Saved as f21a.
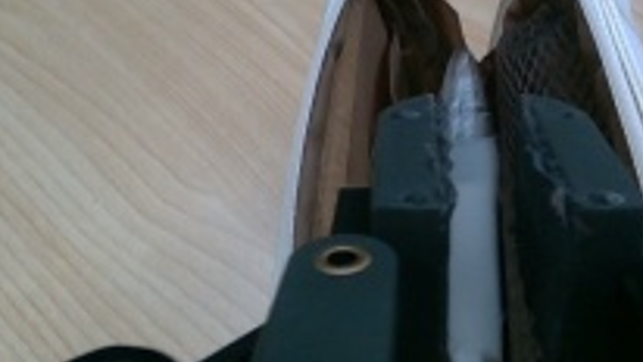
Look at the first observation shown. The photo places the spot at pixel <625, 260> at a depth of 71mm.
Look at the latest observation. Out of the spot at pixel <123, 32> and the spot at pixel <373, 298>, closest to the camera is the spot at pixel <373, 298>.
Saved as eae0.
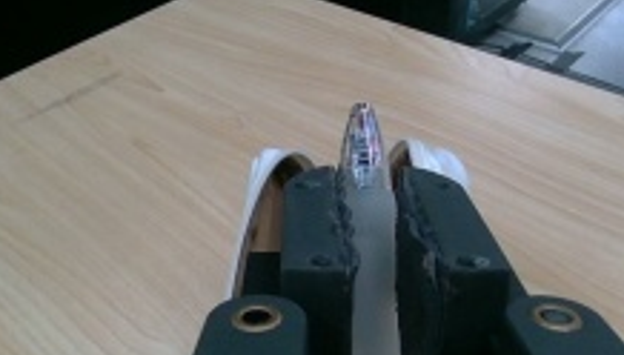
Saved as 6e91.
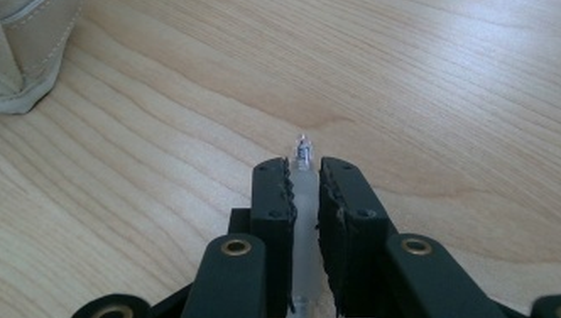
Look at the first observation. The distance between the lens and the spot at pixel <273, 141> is 280mm.
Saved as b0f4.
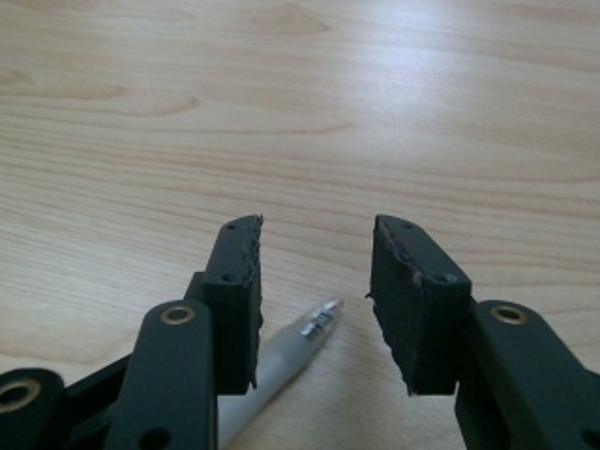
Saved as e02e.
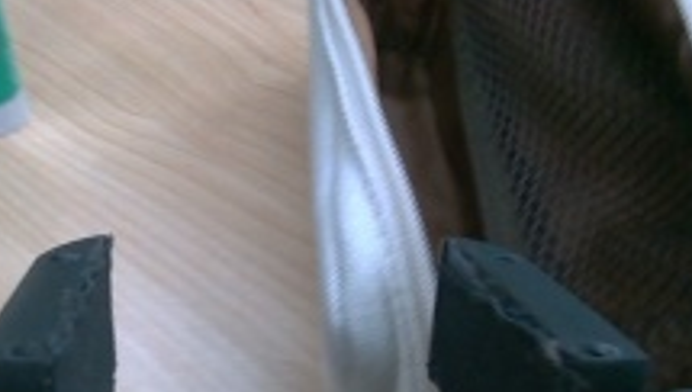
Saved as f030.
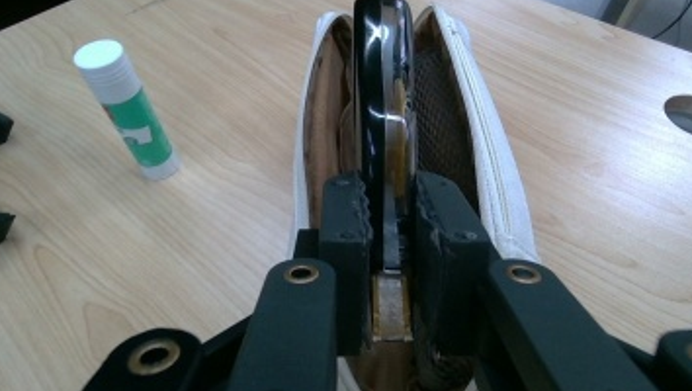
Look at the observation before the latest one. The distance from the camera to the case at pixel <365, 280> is 96mm.
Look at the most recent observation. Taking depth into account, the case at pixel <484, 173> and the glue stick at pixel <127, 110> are 203mm apart.
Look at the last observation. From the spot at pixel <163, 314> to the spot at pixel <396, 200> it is 196mm.
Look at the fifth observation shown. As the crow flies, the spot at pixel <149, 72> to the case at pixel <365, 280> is 228mm.
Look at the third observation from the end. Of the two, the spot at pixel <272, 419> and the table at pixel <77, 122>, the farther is the table at pixel <77, 122>.
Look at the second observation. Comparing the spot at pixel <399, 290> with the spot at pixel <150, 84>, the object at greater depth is the spot at pixel <150, 84>.
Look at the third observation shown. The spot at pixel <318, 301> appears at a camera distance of 87mm.
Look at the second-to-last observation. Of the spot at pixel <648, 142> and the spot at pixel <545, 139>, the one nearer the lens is the spot at pixel <648, 142>.
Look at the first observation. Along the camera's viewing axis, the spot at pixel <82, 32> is 333mm out.
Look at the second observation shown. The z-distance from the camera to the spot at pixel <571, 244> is 334mm.
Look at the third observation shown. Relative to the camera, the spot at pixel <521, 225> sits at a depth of 123mm.
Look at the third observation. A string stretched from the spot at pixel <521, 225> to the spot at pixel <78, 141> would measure 154mm.
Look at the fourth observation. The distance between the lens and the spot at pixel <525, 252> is 138mm.
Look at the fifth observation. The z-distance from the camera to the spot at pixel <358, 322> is 95mm.
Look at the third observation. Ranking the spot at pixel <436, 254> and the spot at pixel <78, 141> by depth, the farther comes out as the spot at pixel <78, 141>.
